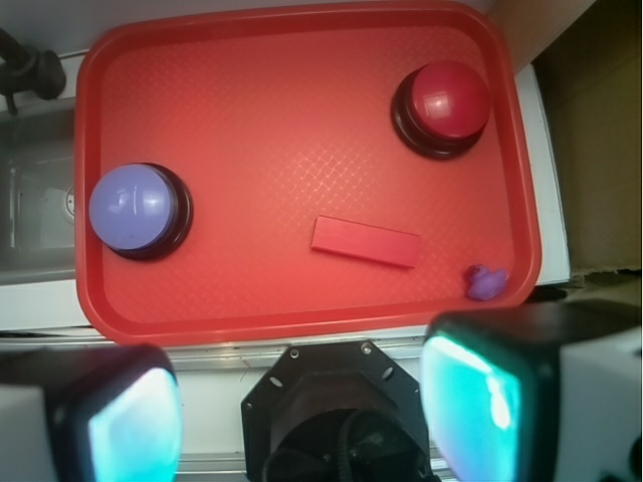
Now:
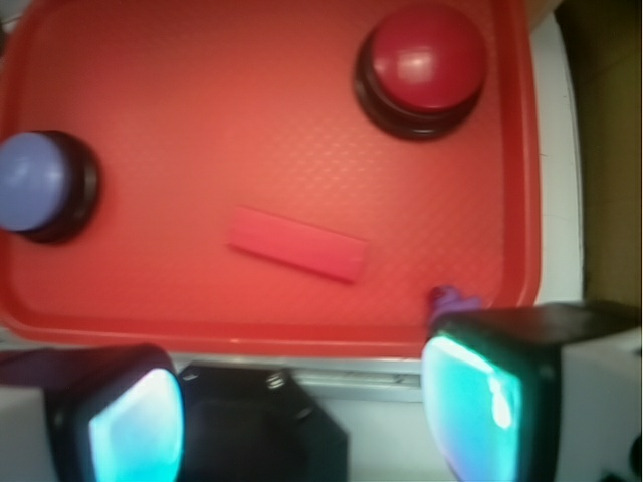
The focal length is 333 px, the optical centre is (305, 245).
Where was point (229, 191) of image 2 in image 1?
[305, 206]
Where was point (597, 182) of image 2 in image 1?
[570, 181]
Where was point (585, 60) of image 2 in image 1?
[554, 94]
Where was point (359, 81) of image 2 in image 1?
[398, 117]
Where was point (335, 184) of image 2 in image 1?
[386, 195]
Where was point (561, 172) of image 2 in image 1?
[543, 176]
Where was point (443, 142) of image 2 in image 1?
[461, 159]
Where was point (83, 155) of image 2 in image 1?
[179, 183]
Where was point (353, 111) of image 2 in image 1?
[394, 140]
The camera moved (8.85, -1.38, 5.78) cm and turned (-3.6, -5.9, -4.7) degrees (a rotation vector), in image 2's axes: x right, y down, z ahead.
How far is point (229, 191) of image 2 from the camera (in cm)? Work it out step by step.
Same point in image 1: (305, 206)
Lens distortion: small
With the camera's turn undone = (305, 206) rotated by (3.6, 5.9, 4.7) degrees = (344, 186)
Parallax in x = 344 - 229 = 115 px
Pixels from centre = 344 - 305 = 39 px
Depth = (focal length × move right - pixels from centre × move ahead) / parallax = (333 × 8.85 - 39 × 5.78) / 115 = (2947.05 - 225.42) / 115 = 2721.63 / 115 = 23.7 cm
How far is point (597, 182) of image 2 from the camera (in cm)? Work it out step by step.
Same point in image 1: (570, 181)
Lens distortion: too large to triangulate
Depth ≈ 21.2 cm
